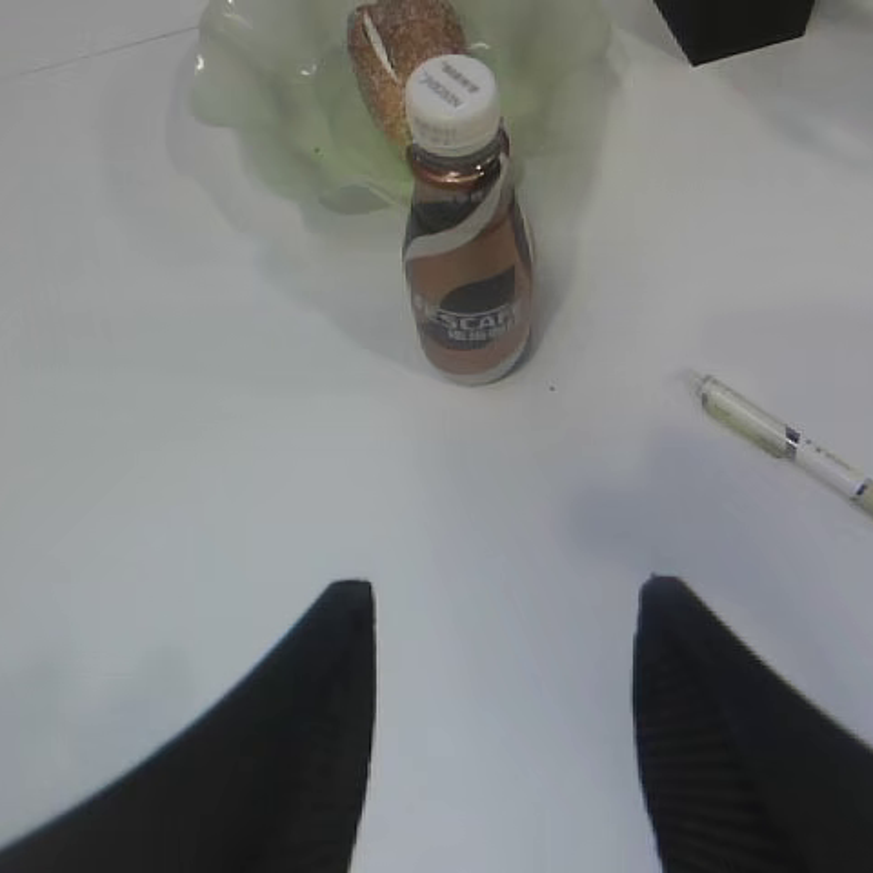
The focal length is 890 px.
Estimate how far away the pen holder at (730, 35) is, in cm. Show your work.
Real span: about 7.3 cm
Opposite edges: (673, 32), (802, 32)
Span in pixels = 802 - 673 = 129 px
Depth = focal length * real span / span in pixels = 890 * 7.3 / 129 = 50.4 cm
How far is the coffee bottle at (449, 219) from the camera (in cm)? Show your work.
Real span: about 4.4 cm
Opposite edges: (410, 219), (522, 219)
Span in pixels = 522 - 410 = 112 px
Depth = focal length * real span / span in pixels = 890 * 4.4 / 112 = 35.0 cm
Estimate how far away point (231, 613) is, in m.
0.387
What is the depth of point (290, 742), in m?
0.079
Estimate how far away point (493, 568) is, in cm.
38.9
